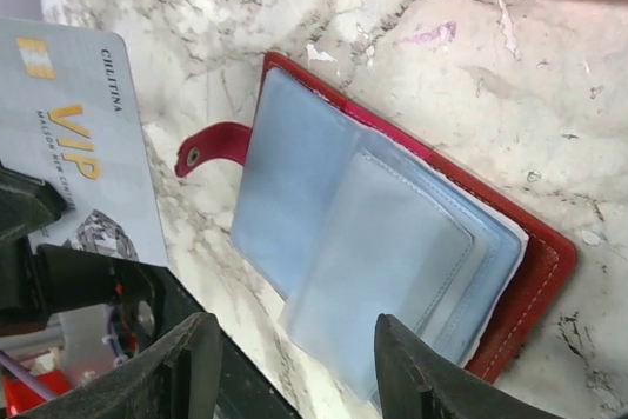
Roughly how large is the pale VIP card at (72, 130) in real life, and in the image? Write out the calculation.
Real size ≈ 8.3 cm
Edge pixels: (27, 21), (125, 258)
Apparent size = √((125 - 27)² + (258 - 21)²) = 256 px
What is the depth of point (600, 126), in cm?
13.0
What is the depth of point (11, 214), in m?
0.173
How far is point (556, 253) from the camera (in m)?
0.140
